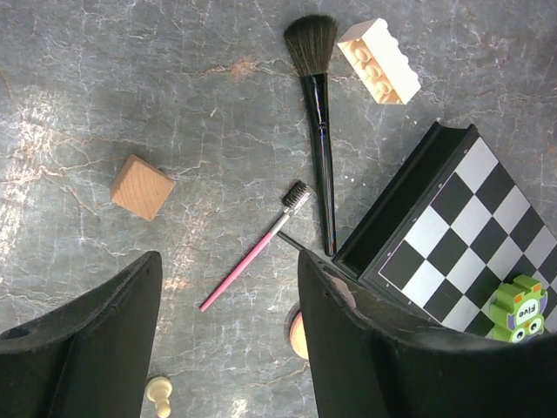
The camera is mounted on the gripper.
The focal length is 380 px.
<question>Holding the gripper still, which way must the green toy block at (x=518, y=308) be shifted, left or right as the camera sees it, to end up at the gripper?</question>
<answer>Left.</answer>
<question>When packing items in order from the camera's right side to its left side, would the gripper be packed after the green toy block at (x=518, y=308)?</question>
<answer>Yes.</answer>
